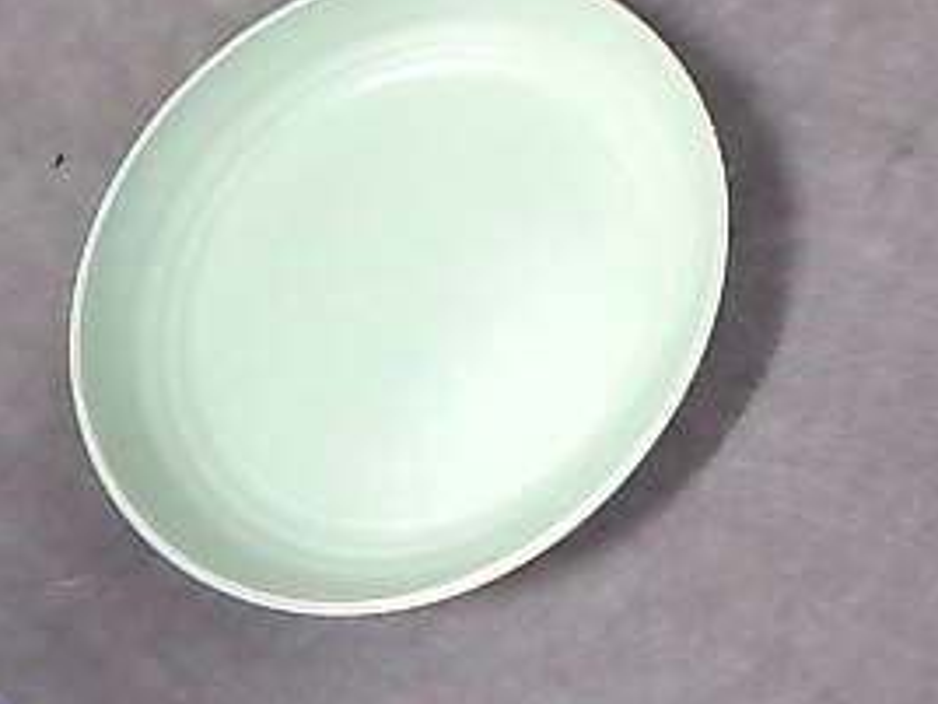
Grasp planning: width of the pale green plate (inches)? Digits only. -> 7.8
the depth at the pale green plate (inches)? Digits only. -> 18.1
